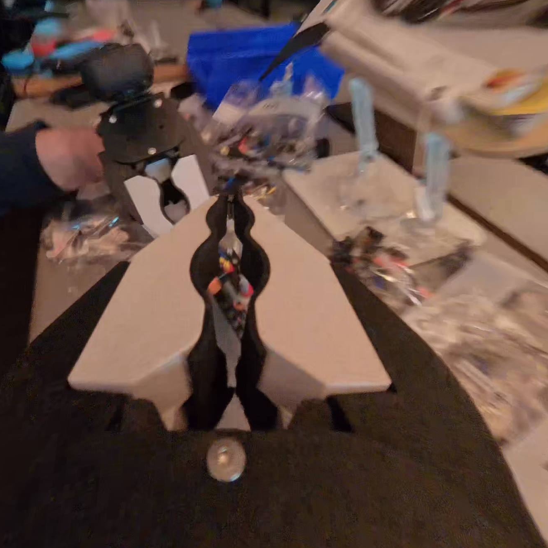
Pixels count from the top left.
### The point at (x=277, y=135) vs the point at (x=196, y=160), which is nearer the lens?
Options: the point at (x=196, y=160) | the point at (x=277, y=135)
the point at (x=196, y=160)

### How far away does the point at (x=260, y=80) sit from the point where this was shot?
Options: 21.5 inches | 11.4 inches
21.5 inches

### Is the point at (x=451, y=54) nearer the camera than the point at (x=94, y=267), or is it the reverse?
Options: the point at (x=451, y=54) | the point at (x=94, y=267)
the point at (x=451, y=54)

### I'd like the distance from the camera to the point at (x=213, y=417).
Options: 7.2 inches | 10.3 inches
10.3 inches

